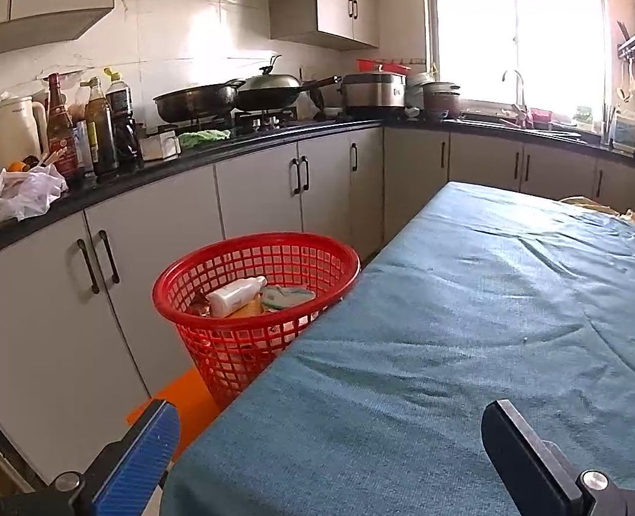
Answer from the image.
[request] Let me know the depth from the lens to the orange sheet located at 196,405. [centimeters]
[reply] about 42.0 centimeters
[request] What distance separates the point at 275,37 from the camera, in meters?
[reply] about 1.706 meters
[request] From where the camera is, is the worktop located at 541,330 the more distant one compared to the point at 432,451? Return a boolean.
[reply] true
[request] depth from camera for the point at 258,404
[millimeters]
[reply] about 200 millimeters
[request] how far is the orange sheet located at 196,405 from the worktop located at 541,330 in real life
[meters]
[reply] about 0.400 meters
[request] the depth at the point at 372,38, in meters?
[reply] about 2.047 meters
